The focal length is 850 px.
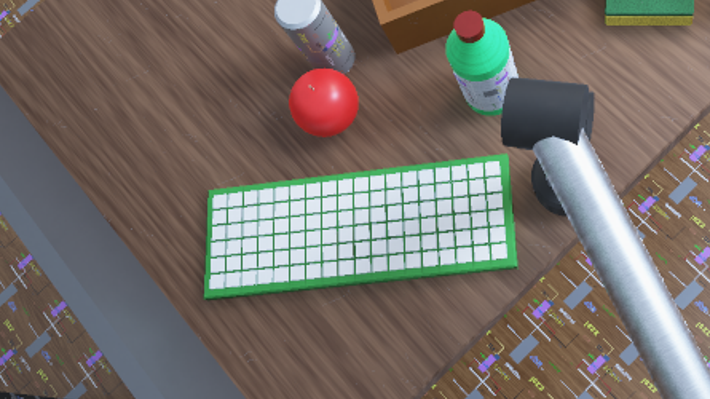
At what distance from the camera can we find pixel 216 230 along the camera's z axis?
1018mm

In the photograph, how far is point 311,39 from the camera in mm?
955

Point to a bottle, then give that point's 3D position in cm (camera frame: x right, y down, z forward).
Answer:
(481, 61), at (12.9, -14.2, 86.3)

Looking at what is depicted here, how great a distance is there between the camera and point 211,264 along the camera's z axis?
1.007 m

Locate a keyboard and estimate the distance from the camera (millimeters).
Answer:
(361, 229), 964 millimeters

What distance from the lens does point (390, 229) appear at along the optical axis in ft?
3.130
